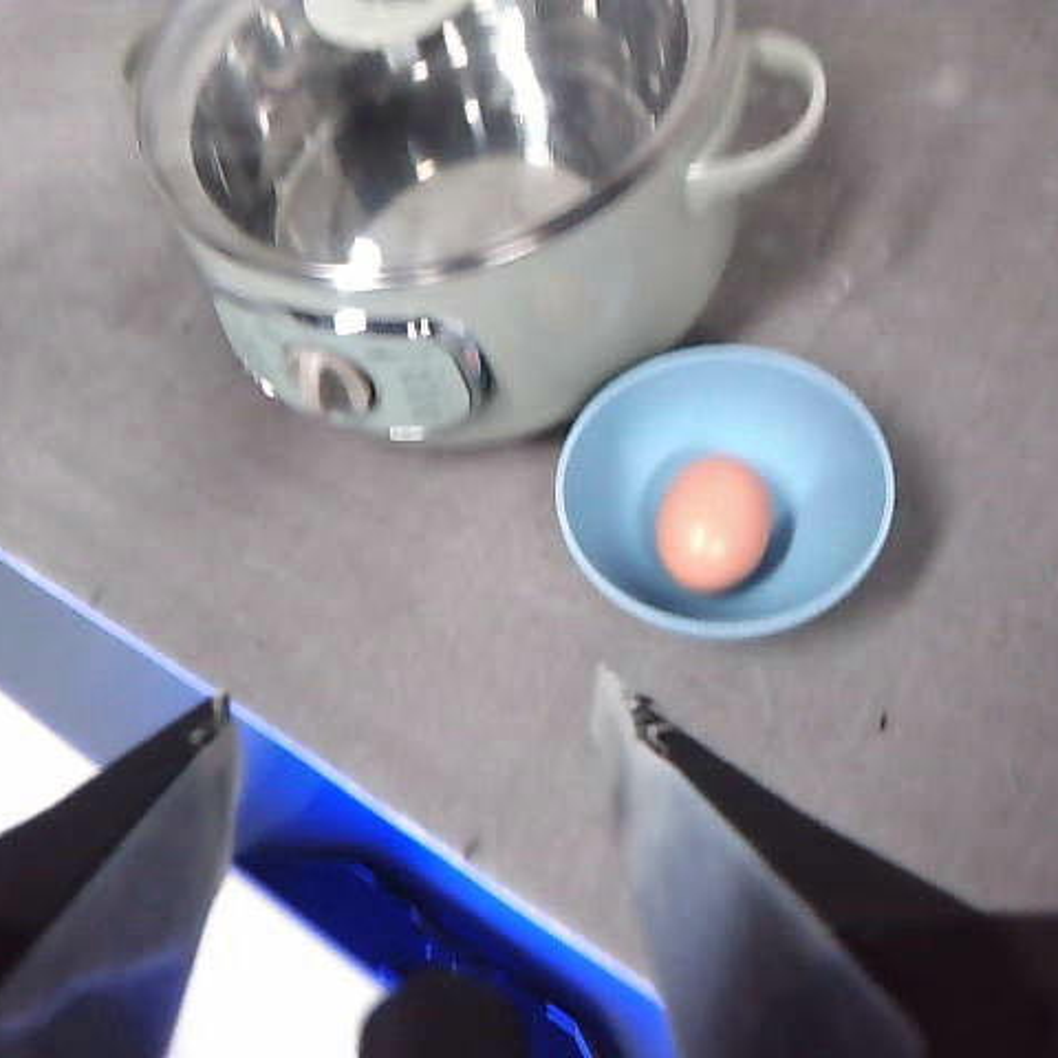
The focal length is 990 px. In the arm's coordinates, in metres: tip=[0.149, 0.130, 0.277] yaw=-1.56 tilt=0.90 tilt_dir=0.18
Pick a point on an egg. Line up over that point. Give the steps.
Egg: pixel (717, 519)
Spot straight below the gripper: (563, 950)
Error right in the picture ≈ 0.071 m
Error up in the picture ≈ 0.146 m
Picture right, in the arm's axes = (cos(yaw), sin(yaw)) = (cos(-1.56), sin(-1.56)) = (0.011, -1.000)
Picture up, in the arm's axes = (-sin(yaw), cos(yaw)) = (1.000, 0.011)
Move = error right * picture right + error up * picture up = 0.071 * (0.011, -1.000) + 0.146 * (1.000, 0.011) = (0.147, -0.069) m
New position = tip + move = (0.149, 0.130) + (0.147, -0.069) = (0.296, 0.061) m
Distance to move = sqrt(0.147^2 + (-0.069)^2) = 0.162 m
Lined up before moving (within 0.02 m)? 0.162 >= 0.02, so no
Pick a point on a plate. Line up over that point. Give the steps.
Plate: pixel (814, 417)
Spot straight below the gripper: (563, 950)
Error right in the picture ≈ 0.112 m
Error up in the picture ≈ 0.185 m
Picture right, in the arm's axes = (cos(yaw), sin(yaw)) = (cos(-1.56), sin(-1.56)) = (0.011, -1.000)
Picture up, in the arm's axes = (-sin(yaw), cos(yaw)) = (1.000, 0.011)
Move = error right * picture right + error up * picture up = 0.112 * (0.011, -1.000) + 0.185 * (1.000, 0.011) = (0.186, -0.110) m
New position = tip + move = (0.149, 0.130) + (0.186, -0.110) = (0.335, 0.020) m
Distance to move = sqrt(0.186^2 + (-0.110)^2) = 0.216 m
Lined up before moving (within 0.02 m)? 0.216 >= 0.02, so no
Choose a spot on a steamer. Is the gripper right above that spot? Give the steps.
Steamer: pixel (585, 285)
Spot straight below the gripper: (563, 950)
Error right in the picture ≈ 0.028 m
Error up in the picture ≈ 0.211 m
Picture right, in the arm's axes = (cos(yaw), sin(yaw)) = (cos(-1.56), sin(-1.56)) = (0.011, -1.000)
Picture up, in the arm's axes = (-sin(yaw), cos(yaw)) = (1.000, 0.011)
Move = error right * picture right + error up * picture up = 0.028 * (0.011, -1.000) + 0.211 * (1.000, 0.011) = (0.211, -0.026) m
New position = tip + move = (0.149, 0.130) + (0.211, -0.026) = (0.360, 0.104) m
Distance to move = sqrt(0.211^2 + (-0.026)^2) = 0.213 m
Lined up (within 0.02 m)? 0.213 >= 0.02, so no
